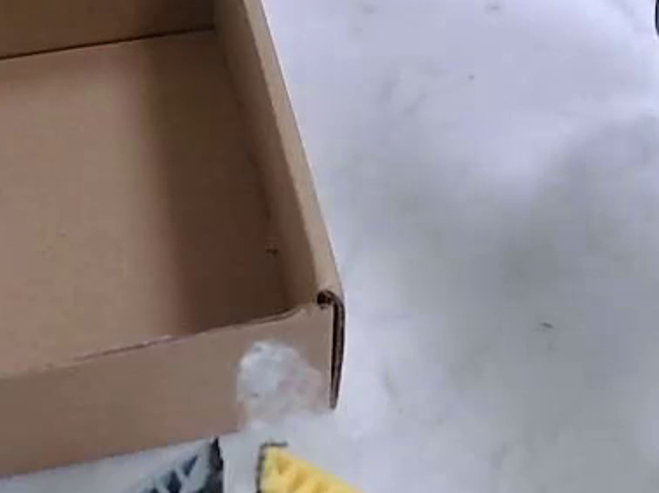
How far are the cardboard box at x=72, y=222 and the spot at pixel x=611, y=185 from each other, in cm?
Around 17.4 centimeters.

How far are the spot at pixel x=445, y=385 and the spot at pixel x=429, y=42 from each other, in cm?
Around 13.2 centimeters.

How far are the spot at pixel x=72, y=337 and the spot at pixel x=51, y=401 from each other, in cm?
Around 6.1 centimeters.

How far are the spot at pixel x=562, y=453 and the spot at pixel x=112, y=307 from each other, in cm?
Around 13.3 centimeters.

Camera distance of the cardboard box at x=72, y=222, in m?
It's about 0.247 meters away.

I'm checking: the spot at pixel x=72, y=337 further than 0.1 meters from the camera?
yes

